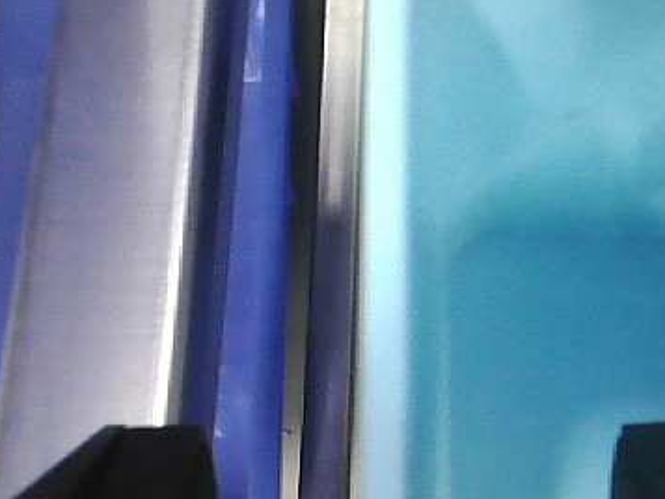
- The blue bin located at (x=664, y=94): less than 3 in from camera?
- No.
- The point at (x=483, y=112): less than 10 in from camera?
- Yes.
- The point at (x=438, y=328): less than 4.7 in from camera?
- No.
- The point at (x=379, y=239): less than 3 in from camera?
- No.
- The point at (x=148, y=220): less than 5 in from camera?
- No.
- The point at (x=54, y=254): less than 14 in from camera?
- Yes.
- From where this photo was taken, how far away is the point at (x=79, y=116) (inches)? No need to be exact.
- 8 in.
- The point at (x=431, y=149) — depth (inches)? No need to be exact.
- 6 in.
